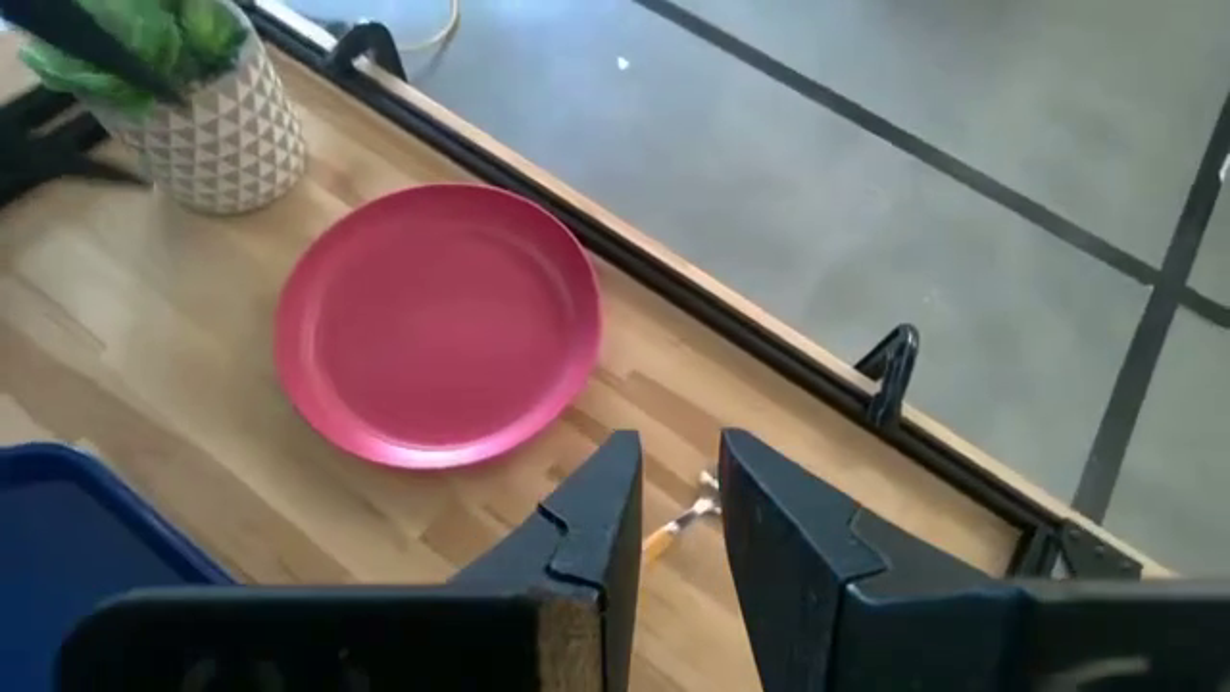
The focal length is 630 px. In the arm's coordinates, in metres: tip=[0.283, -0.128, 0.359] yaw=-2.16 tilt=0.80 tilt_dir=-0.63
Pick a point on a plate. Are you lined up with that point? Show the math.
Plate: at (437, 339)
Where the gripper would land if lowered straight down: (618, 597)
Error right in the picture ~ -0.153 m
Error up in the picture ~ 0.198 m
Picture right, in the arm's axes = (cos(yaw), sin(yaw)) = (cos(-2.16), sin(-2.16)) = (-0.556, -0.831)
Picture up, in the arm's axes = (-sin(yaw), cos(yaw)) = (0.831, -0.556)
Move = error right * picture right + error up * picture up = -0.153 * (-0.556, -0.831) + 0.198 * (0.831, -0.556) = (0.250, 0.017) m
New position = tip + move = (0.283, -0.128) + (0.250, 0.017) = (0.533, -0.111) m
Distance to move = sqrt(0.250**2 + 0.017**2) = 0.251 m
Lined up (within 0.02 m)? 0.251 >= 0.02, so no
